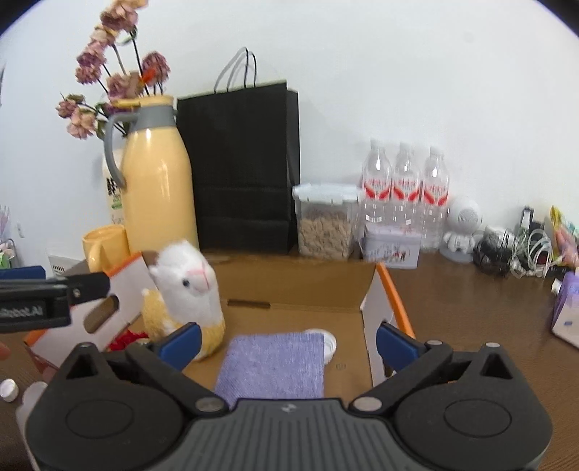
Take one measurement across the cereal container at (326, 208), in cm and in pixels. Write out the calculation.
Physical size ≈ 10.8 cm
Edge pixels: (297, 218), (358, 223)
Size in the image = sqrt((358 - 297)^2 + (223 - 218)^2) = 61 px
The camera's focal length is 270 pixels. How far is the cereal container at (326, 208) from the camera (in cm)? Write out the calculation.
Distance = focal length * physical size / size in the image = 270 * 10.8 / 61 = 47.8 cm
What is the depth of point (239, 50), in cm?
47.5
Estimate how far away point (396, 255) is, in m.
0.457
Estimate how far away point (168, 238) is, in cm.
42.7
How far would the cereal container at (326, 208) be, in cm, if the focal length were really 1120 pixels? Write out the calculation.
Distance = focal length * physical size / size in the image = 1120 * 10.8 / 61 = 198.3 cm
